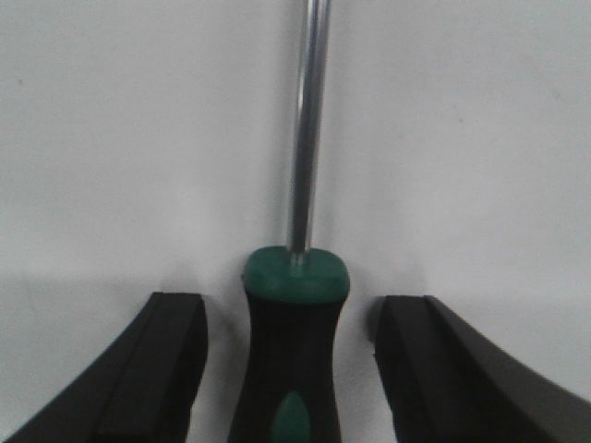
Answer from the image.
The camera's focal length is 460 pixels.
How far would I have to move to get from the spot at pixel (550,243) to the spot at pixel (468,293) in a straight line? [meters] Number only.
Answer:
0.025
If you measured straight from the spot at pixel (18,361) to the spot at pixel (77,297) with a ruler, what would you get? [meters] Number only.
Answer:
0.026
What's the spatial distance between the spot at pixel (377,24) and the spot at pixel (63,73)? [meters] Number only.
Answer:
0.074
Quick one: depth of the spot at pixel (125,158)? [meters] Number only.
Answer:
0.113
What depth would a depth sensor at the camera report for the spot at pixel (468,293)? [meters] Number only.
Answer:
0.124
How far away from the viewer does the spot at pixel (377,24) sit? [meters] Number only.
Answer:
0.106
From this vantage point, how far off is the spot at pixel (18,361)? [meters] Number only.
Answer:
0.127
